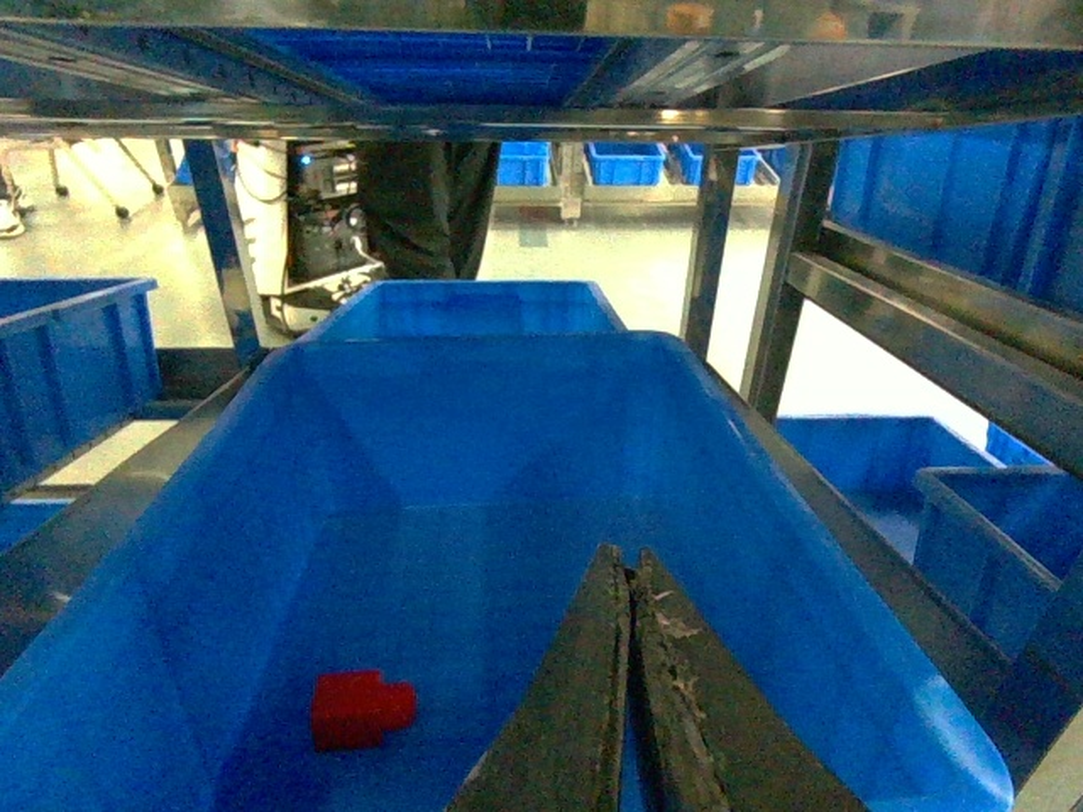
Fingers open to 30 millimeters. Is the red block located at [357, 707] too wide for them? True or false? True.
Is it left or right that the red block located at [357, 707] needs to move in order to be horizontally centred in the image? right
